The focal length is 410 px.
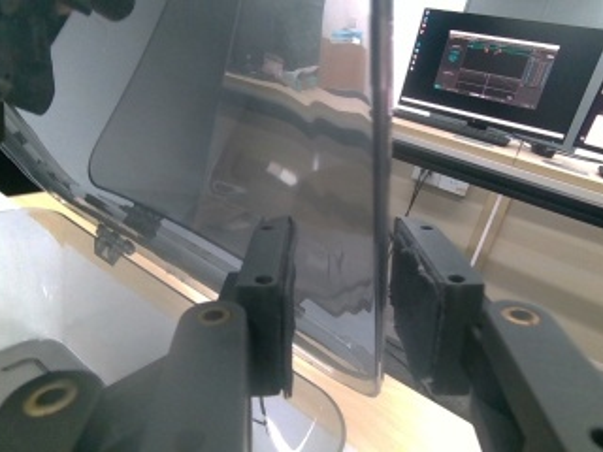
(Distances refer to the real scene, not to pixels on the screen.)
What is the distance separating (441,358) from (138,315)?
0.625 ft

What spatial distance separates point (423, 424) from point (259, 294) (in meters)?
0.289

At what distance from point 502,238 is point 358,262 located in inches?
49.74

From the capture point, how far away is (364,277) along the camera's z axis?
109 millimetres

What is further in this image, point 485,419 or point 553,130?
point 553,130

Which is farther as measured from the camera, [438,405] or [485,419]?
[438,405]

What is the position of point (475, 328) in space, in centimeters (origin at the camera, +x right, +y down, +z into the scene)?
(3.2, 1.9, 7.3)

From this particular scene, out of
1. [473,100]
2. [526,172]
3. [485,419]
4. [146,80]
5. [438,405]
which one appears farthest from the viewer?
[473,100]

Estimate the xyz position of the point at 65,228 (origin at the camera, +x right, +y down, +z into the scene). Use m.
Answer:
(-0.142, 0.002, 0.247)

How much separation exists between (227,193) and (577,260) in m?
1.268

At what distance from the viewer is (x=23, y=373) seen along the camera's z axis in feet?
0.835

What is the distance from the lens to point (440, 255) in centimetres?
8.6

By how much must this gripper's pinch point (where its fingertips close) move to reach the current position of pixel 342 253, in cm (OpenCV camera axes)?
(0.0, 0.1, 0.0)

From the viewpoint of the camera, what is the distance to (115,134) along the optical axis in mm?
184

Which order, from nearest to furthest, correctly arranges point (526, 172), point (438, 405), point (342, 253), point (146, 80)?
point (342, 253) → point (146, 80) → point (438, 405) → point (526, 172)

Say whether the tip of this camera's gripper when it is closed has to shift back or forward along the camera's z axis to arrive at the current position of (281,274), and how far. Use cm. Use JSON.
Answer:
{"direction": "back", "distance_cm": 3.0}

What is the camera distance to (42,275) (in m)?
0.267

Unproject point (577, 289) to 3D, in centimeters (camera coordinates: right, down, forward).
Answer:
(79.0, 18.1, 115.1)

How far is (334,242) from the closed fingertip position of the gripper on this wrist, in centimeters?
0.3

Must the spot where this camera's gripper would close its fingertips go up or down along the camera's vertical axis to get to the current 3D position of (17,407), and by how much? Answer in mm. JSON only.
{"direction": "down", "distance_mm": 17}

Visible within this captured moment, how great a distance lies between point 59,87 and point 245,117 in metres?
0.119

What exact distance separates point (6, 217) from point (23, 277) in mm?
43

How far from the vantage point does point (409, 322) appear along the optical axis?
0.089 m

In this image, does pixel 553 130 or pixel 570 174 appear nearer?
pixel 570 174

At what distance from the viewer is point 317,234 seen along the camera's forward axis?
119mm

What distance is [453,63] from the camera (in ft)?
4.848

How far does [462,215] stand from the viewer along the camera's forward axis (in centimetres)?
125.2
